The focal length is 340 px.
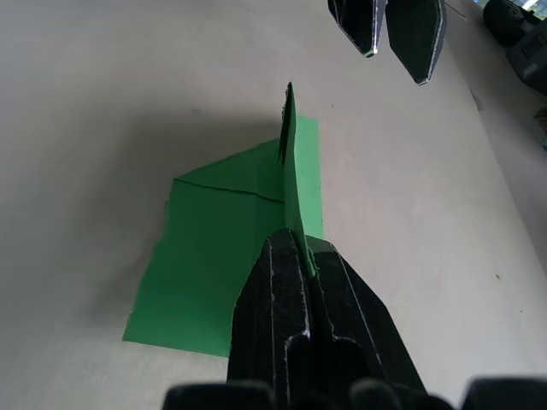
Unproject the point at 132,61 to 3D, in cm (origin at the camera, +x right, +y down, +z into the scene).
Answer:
(-7.5, -7.6, 17.7)

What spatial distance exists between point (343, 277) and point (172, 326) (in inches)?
2.94

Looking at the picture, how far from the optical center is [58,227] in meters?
0.121

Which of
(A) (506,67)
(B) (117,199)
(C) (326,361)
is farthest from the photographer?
(A) (506,67)

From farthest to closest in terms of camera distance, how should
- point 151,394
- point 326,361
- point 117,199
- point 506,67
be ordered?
point 506,67 → point 117,199 → point 151,394 → point 326,361

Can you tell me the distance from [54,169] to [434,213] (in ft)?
0.713

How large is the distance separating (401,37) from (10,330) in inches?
6.94

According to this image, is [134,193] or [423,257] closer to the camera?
[134,193]

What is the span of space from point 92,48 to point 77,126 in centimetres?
5.2

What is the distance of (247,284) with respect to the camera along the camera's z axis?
0.228ft

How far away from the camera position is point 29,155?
0.128m

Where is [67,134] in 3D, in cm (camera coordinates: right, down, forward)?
(-8.7, -2.9, 14.0)

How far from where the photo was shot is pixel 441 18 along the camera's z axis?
12.6 cm

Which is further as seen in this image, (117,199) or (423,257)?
(423,257)

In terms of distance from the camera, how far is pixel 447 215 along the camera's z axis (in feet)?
0.752

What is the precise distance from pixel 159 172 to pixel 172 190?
0.037 ft

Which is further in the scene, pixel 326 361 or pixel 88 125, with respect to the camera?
pixel 88 125

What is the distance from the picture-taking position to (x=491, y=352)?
0.185 metres

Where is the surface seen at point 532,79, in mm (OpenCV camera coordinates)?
(309, -147, 395)

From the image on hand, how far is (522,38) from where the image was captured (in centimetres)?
40.1

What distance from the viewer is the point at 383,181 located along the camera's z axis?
21.9cm

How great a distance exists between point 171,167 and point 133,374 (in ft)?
0.278

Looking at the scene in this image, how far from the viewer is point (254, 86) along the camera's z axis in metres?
0.207
